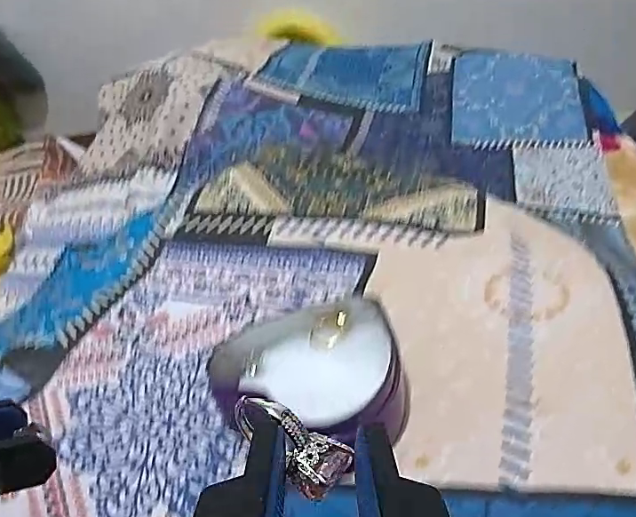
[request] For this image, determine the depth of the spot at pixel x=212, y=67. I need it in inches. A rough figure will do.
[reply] 31 in
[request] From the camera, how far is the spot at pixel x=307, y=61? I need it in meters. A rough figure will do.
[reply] 0.89 m
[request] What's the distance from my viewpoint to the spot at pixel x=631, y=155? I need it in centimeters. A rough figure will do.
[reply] 63 cm
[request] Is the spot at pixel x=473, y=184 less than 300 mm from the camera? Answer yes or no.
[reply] No
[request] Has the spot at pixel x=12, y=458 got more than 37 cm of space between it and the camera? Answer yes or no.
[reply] No
